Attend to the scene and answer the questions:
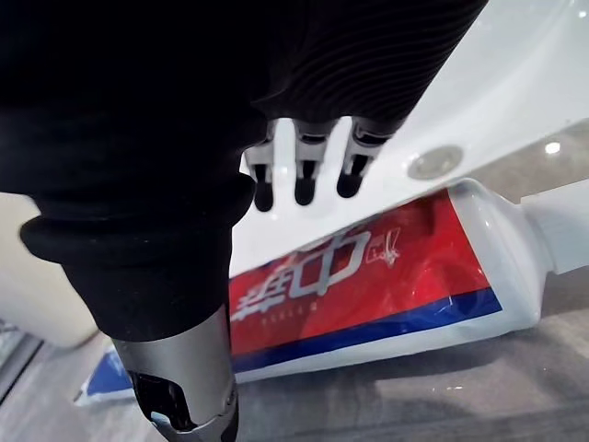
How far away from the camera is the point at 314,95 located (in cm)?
7.4

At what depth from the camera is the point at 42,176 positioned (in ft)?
0.147

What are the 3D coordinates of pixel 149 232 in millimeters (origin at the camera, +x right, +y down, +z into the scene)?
(-25, 0, 51)

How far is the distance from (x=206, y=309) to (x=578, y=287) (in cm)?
9.5

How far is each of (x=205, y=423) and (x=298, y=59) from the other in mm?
93

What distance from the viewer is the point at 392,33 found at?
5.7 centimetres

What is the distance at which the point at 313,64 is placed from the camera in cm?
6.3

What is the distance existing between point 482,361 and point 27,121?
0.111m

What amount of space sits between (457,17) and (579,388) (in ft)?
0.279

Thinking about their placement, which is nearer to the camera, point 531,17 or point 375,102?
point 375,102

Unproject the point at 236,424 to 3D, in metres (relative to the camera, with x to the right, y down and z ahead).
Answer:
(-0.016, 0.059, 0.084)

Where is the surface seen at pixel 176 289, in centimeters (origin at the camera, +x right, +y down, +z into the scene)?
(-2.4, 1.3, 6.0)

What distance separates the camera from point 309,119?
0.085m

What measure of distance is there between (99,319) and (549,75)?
0.385 m

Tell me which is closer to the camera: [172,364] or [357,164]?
[172,364]

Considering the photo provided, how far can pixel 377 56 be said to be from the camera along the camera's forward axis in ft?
0.207

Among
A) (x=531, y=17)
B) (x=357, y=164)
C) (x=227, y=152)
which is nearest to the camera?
(x=227, y=152)

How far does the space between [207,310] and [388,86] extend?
74mm

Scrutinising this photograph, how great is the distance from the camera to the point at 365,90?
0.074 meters

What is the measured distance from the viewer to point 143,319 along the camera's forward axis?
6.1 cm

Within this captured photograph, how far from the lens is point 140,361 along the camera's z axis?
6.6cm

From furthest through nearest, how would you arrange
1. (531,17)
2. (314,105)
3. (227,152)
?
(531,17), (314,105), (227,152)
